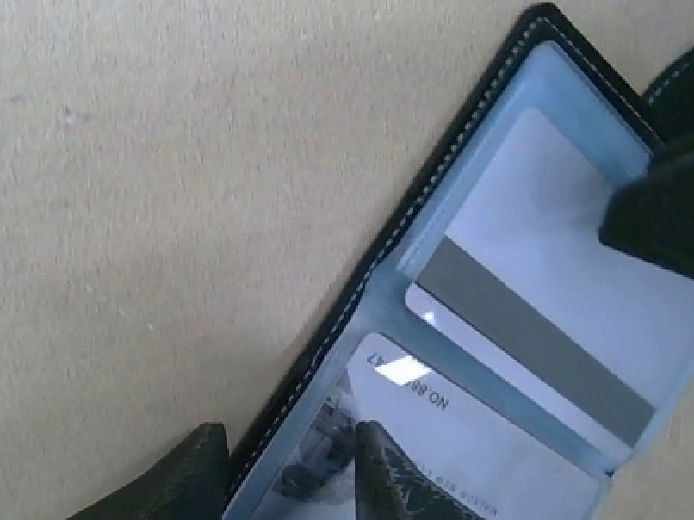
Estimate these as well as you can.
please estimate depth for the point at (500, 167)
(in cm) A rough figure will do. 16 cm
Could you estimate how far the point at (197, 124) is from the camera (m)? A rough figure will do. 0.14 m
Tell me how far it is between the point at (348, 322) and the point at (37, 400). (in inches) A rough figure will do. 3 in
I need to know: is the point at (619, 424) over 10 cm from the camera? yes
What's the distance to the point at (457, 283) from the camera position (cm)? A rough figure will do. 16 cm
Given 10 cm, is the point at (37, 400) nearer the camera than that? no
